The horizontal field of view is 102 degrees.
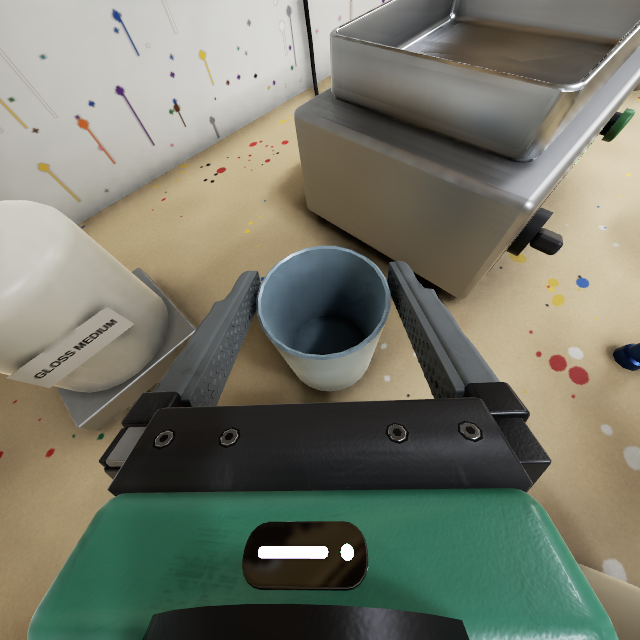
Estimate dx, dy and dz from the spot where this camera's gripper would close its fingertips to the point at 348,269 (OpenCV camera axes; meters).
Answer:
(0.016, -0.005, -0.002)

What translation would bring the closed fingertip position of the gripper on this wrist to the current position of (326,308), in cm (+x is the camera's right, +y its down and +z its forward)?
(0.3, 1.7, 4.6)

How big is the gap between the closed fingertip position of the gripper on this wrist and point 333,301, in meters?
0.039

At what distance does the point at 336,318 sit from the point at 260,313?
94 mm

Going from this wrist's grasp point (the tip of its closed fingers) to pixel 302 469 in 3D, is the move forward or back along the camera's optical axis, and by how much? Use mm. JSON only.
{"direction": "back", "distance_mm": 115}

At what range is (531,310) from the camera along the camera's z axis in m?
0.211

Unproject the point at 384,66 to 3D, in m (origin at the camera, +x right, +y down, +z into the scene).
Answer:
(0.039, -0.151, 0.155)

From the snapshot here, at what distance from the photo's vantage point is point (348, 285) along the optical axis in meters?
0.179

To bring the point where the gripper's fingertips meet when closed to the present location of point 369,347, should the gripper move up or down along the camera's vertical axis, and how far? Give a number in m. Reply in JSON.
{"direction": "down", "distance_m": 0.041}

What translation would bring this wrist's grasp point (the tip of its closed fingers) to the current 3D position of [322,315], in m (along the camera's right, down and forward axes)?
(0.000, 0.023, 0.054)

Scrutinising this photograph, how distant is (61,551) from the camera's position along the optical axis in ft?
0.531

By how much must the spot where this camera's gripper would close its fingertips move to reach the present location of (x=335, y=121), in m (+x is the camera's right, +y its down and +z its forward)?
(0.009, -0.112, 0.016)

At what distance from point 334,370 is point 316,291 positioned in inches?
2.73

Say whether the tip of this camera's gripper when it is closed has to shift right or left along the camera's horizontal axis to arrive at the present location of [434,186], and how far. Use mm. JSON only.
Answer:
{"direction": "right", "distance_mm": 67}

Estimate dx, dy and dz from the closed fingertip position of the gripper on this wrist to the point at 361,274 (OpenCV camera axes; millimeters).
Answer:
(23, -1, -6)

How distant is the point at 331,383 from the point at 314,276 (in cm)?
7.2

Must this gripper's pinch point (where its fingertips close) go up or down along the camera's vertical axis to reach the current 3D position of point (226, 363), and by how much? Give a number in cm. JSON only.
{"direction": "down", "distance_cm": 4.5}

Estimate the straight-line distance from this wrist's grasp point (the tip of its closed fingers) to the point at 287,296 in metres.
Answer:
0.028

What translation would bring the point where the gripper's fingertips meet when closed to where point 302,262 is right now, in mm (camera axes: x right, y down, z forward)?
(-13, -9, -5)

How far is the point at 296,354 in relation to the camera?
12.4cm
